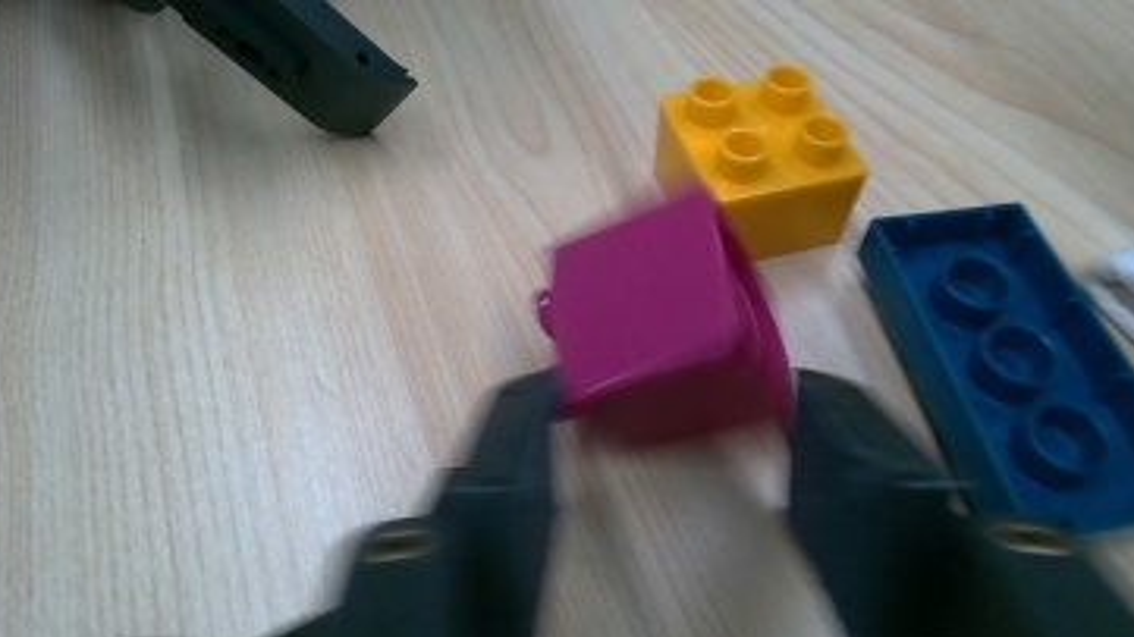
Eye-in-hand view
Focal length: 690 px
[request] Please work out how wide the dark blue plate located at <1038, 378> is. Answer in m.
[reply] The dark blue plate located at <1038, 378>: about 0.034 meters.
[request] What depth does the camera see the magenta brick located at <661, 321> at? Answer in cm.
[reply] It's 8.8 centimeters away.
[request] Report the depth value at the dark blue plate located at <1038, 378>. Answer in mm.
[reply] It's 115 millimeters away.
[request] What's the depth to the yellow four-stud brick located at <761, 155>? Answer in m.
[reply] I'd estimate 0.124 meters.
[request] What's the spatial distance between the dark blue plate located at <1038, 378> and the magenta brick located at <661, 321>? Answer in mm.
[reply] About 72 millimeters apart.
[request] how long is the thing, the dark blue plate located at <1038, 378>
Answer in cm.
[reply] Maybe 6.2 centimeters.
